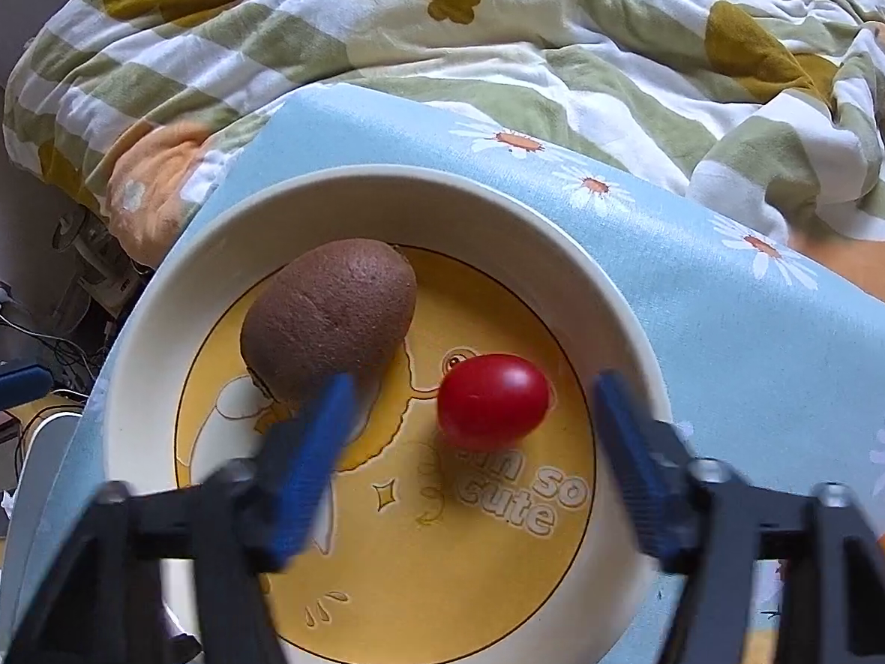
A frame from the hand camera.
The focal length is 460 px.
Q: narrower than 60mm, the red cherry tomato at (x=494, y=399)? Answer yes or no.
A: Yes
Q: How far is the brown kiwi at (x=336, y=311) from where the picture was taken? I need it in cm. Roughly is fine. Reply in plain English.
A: Relative to the camera, the brown kiwi at (x=336, y=311) sits at a depth of 13cm.
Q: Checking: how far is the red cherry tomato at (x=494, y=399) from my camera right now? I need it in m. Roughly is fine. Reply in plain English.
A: The red cherry tomato at (x=494, y=399) sits 0.13m from the camera.
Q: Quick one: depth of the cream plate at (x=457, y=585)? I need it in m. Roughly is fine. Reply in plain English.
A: From the lens, the cream plate at (x=457, y=585) is about 0.13m away.
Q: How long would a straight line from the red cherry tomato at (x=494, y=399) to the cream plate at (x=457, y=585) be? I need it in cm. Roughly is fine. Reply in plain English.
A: Measured point to point, the red cherry tomato at (x=494, y=399) and the cream plate at (x=457, y=585) are 7cm apart.
